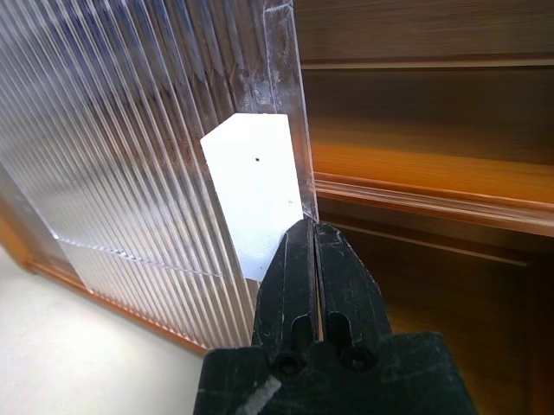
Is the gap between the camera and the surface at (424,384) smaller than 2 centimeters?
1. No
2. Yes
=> 1. No
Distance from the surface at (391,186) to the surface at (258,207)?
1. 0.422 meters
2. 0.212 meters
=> 2. 0.212 meters
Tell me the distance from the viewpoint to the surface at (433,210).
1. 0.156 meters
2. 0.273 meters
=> 2. 0.273 meters
